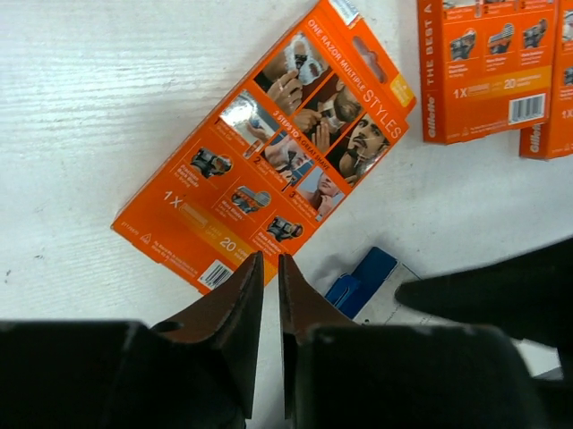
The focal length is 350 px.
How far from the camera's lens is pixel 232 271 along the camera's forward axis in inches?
8.82

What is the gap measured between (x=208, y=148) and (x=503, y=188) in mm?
264

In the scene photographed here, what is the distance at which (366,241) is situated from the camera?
0.281 metres

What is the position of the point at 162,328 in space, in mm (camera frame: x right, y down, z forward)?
(-25, 23, 72)

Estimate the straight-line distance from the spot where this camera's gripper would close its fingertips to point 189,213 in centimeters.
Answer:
7.9

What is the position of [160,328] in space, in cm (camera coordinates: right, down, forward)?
(-2.6, 2.3, 7.2)

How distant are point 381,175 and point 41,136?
22.3 cm

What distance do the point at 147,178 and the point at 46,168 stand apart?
0.180 feet

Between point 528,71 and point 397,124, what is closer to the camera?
point 397,124

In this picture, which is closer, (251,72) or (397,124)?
(251,72)

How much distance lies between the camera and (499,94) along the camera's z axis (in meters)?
0.253

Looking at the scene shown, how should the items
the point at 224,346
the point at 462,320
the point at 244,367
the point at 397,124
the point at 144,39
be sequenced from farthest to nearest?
1. the point at 397,124
2. the point at 144,39
3. the point at 462,320
4. the point at 244,367
5. the point at 224,346

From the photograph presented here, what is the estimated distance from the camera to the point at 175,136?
8.52 inches

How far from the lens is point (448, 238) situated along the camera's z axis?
1.004ft

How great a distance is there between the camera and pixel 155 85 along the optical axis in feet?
0.675

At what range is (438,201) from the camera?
29.3cm

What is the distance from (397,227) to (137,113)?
20.7cm

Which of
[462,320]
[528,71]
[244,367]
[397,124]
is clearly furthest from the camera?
[528,71]

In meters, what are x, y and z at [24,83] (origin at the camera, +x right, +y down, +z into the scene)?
(-0.139, -0.072, 0.186)

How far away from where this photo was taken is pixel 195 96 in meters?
0.214

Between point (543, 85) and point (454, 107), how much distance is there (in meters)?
0.082

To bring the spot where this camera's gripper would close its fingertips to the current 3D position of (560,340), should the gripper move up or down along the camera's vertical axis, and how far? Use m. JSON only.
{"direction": "down", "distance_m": 0.037}

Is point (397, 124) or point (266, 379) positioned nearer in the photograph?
point (397, 124)

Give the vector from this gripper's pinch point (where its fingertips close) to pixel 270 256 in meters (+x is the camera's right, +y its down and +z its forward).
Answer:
(-0.004, 0.008, 0.081)

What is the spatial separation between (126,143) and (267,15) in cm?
11.6

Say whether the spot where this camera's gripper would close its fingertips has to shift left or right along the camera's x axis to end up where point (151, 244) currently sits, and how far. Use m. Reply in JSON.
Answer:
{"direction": "left", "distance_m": 0.072}

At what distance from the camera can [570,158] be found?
0.327 m
